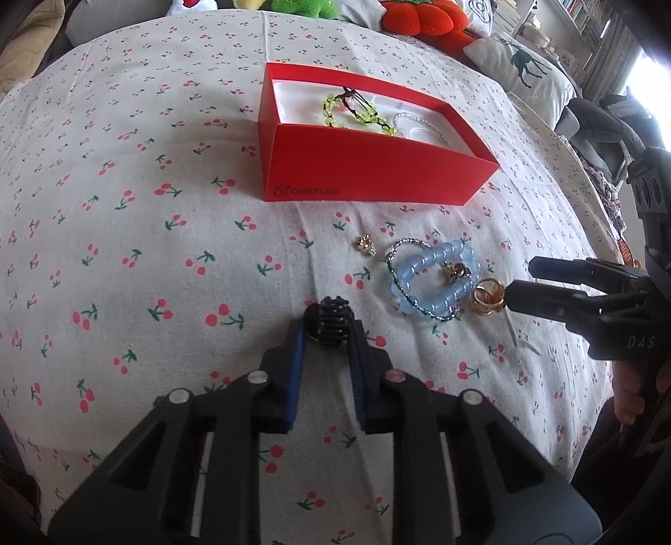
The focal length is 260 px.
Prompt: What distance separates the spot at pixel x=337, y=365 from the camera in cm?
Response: 11.7cm

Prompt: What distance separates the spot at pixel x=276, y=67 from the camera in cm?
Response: 14.6cm

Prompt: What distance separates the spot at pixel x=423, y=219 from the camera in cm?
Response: 18.1cm

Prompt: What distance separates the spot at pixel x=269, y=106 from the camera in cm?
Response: 13.0cm

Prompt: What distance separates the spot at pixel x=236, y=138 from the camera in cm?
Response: 16.7cm

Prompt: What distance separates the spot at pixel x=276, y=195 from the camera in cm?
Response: 15.0cm

